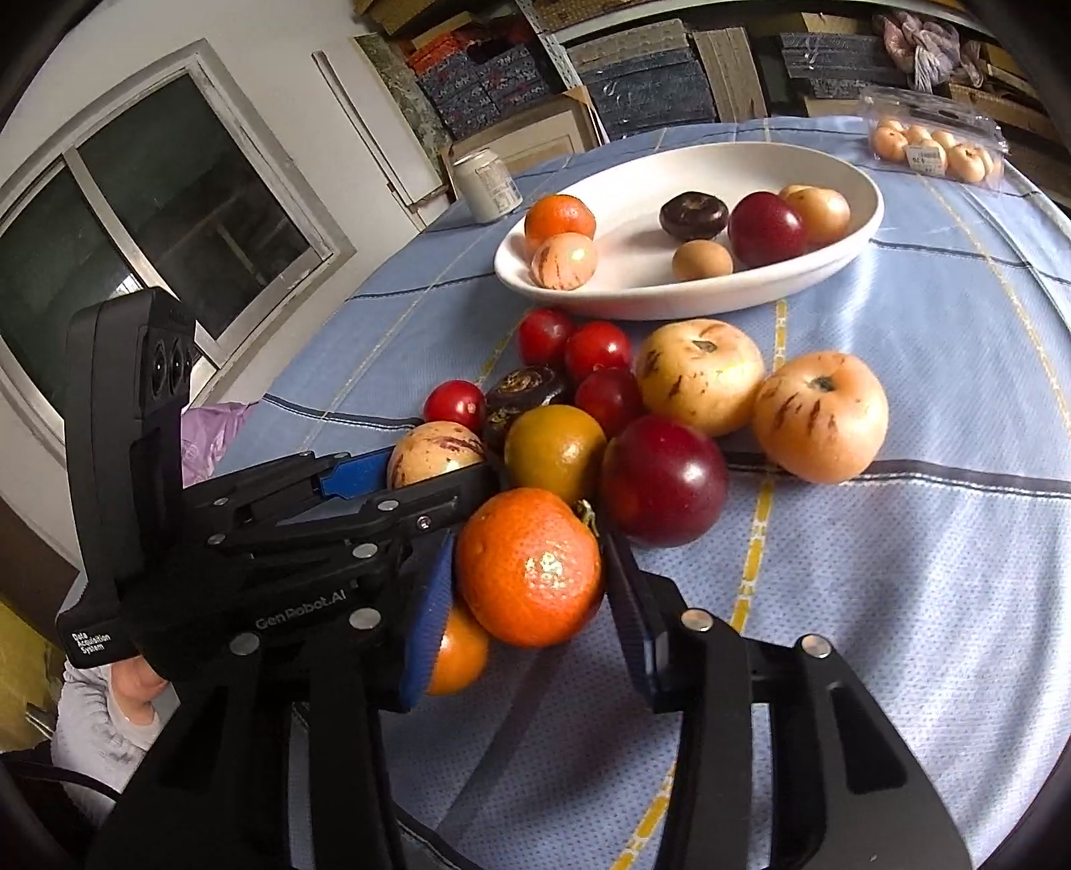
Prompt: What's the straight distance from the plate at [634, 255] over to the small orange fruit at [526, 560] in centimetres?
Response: 22

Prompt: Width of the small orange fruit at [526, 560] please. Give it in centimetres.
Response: 4

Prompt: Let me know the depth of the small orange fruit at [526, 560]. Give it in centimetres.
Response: 10

